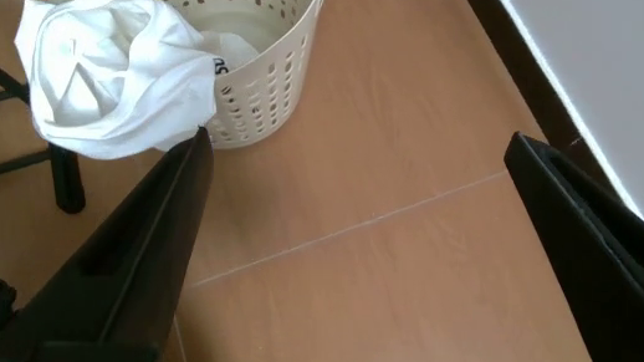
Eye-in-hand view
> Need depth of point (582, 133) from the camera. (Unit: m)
Approximately 0.761 meters.
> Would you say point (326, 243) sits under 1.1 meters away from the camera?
yes
